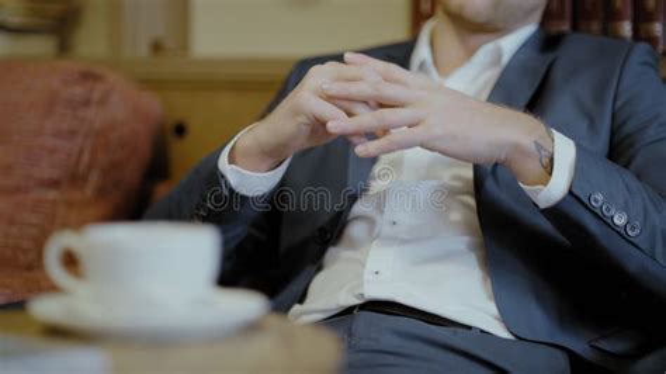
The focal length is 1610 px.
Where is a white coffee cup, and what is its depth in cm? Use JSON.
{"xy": [138, 262], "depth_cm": 113.0}
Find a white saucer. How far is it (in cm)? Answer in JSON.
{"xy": [152, 319], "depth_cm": 112.7}
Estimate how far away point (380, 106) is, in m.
1.565
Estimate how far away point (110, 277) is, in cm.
113.7
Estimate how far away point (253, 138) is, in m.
1.606
